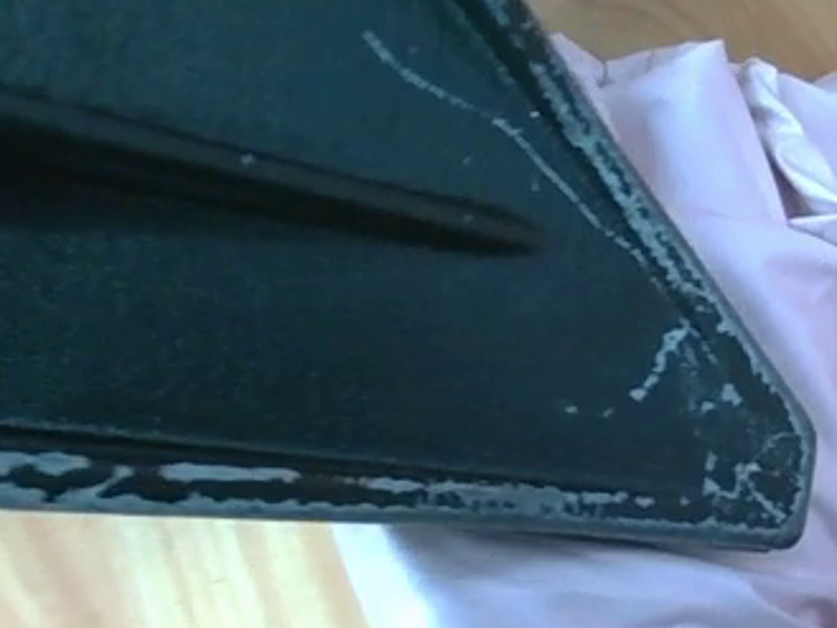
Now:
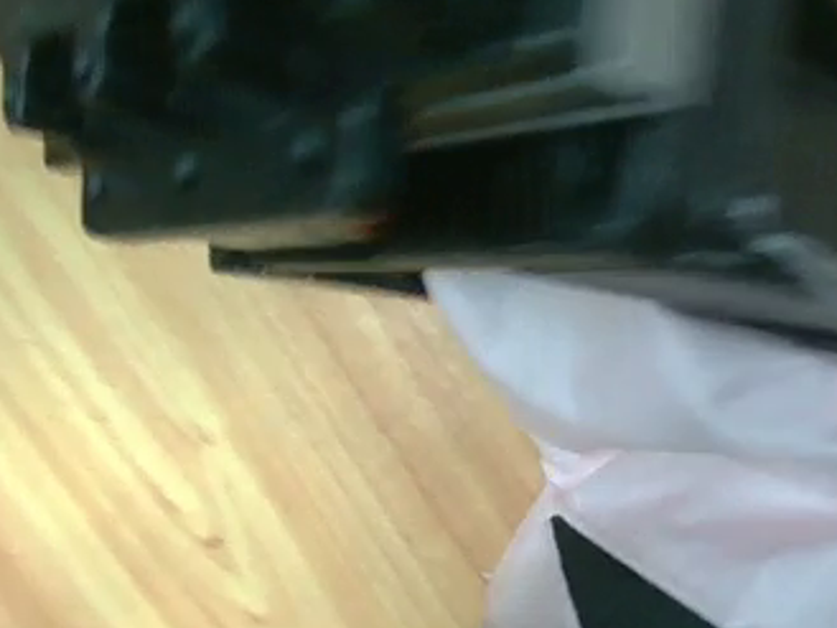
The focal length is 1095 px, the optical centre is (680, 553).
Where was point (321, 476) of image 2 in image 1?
out of view
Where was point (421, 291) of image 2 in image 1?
hidden
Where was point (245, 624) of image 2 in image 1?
out of view
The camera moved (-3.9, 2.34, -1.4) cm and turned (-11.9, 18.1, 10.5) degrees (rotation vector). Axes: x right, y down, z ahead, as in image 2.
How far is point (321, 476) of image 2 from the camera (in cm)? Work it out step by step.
Same point in image 1: out of view, so can't triangulate
Estimated depth: about 18.3 cm
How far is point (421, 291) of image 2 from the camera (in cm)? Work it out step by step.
Same point in image 1: hidden, so can't triangulate
Estimated depth: about 12.9 cm
